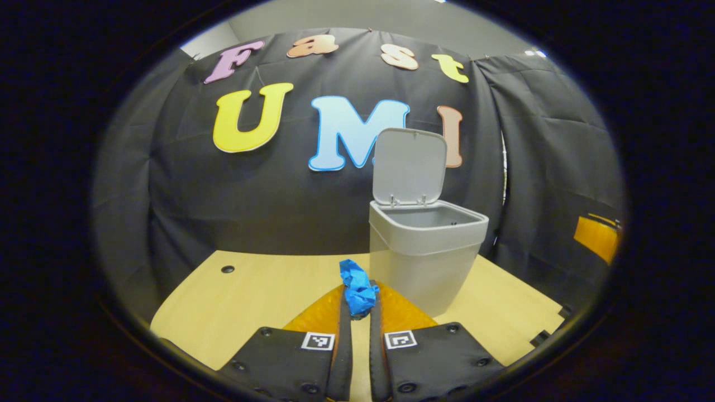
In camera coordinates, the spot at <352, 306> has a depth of 10 cm.
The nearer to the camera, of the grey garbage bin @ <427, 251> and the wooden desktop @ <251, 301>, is the grey garbage bin.
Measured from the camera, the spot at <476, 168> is 75 cm away.
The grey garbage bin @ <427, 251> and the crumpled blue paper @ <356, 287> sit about 18 cm from each other.
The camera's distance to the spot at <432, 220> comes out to 48 cm.
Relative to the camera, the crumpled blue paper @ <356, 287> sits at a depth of 11 cm.
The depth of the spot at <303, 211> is 65 cm.
